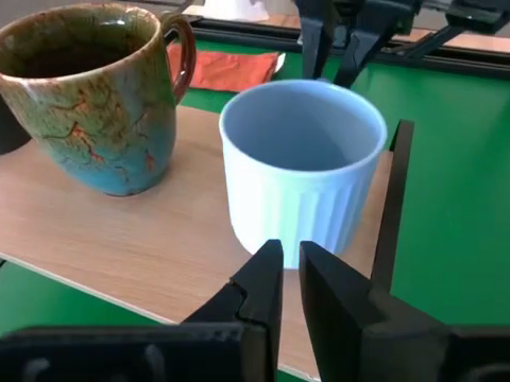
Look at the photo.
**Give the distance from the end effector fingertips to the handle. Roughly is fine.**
0.22 m

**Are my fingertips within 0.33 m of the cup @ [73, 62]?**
yes

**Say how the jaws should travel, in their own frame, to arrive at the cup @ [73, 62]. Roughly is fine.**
left by 0.15 m / up by 0.06 m / forward by 0.17 m

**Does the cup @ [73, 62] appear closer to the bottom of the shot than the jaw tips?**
no

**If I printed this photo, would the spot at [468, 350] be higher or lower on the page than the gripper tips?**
lower

